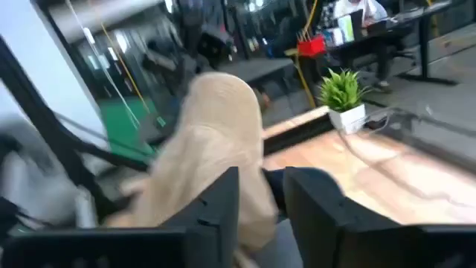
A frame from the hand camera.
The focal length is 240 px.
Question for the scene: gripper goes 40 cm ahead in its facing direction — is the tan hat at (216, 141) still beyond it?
no
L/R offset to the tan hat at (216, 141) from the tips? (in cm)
left: 4.1
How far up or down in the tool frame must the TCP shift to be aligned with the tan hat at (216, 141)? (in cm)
down: 5.1
